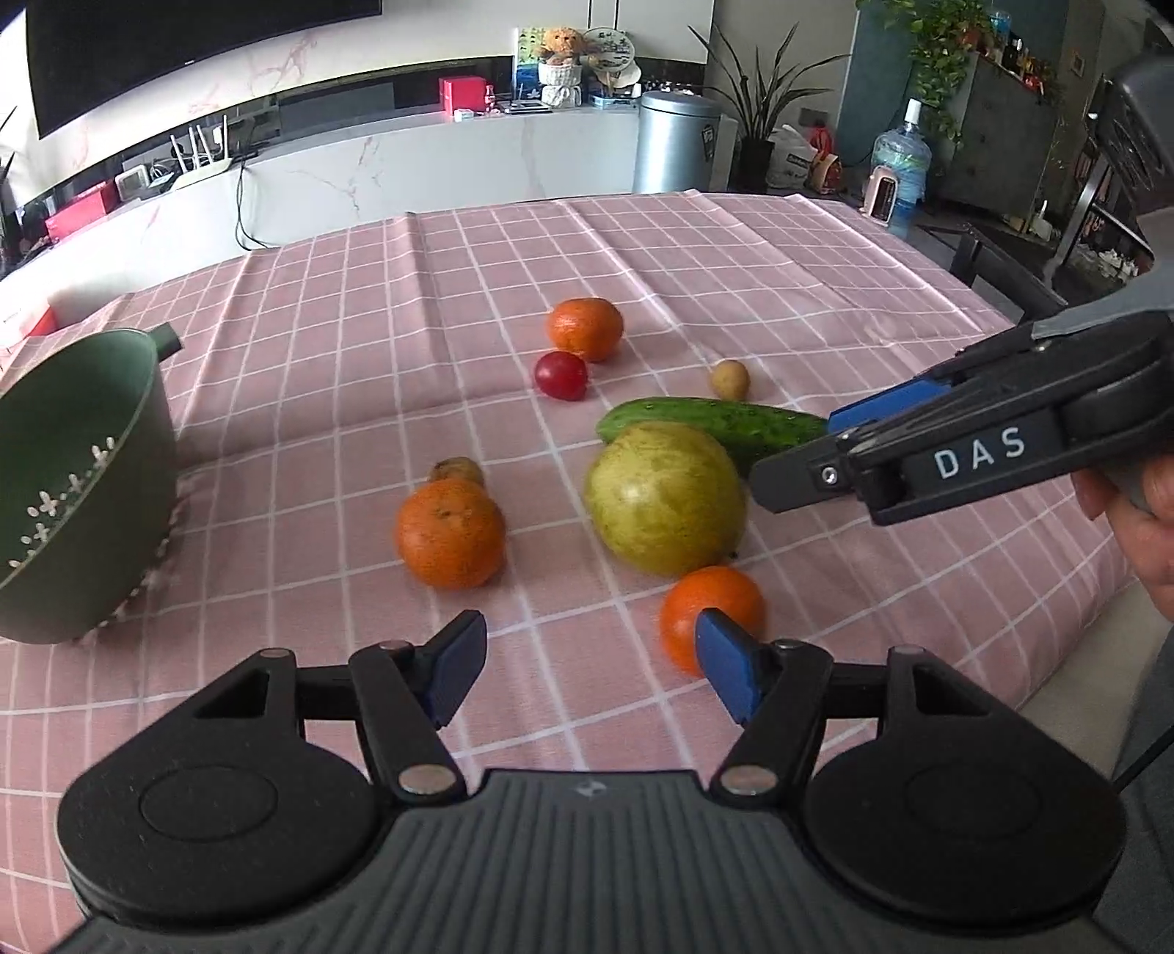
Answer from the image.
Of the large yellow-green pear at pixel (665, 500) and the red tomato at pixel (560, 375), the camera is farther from the red tomato.
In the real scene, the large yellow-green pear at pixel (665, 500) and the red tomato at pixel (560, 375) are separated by 133 millimetres, point to point.
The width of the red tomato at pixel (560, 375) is 33 millimetres.
